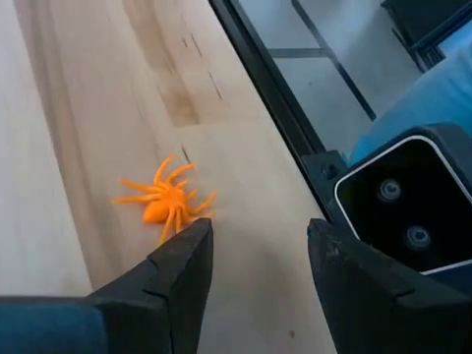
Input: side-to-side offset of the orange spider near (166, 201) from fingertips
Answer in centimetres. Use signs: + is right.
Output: -3.3
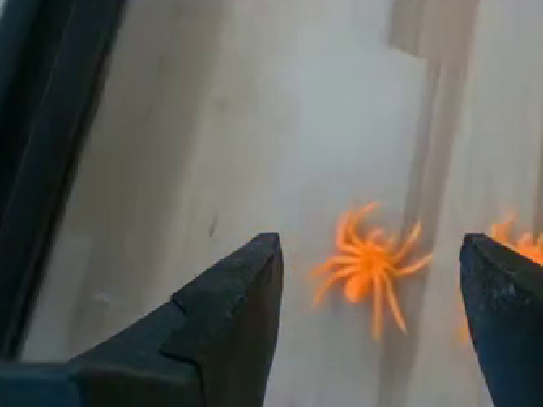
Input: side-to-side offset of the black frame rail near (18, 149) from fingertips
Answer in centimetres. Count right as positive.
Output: -7.7
